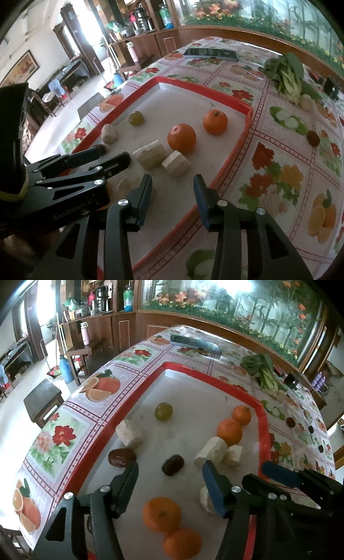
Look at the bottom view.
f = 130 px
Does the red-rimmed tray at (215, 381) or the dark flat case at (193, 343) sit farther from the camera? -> The dark flat case is farther.
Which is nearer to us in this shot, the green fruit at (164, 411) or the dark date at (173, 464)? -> The dark date is the nearer one.
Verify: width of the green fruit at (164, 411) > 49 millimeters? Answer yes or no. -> no
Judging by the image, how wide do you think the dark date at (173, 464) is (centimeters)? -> Something like 2.6 centimeters.
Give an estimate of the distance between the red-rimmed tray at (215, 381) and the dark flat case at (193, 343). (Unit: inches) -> It's about 8.5 inches.
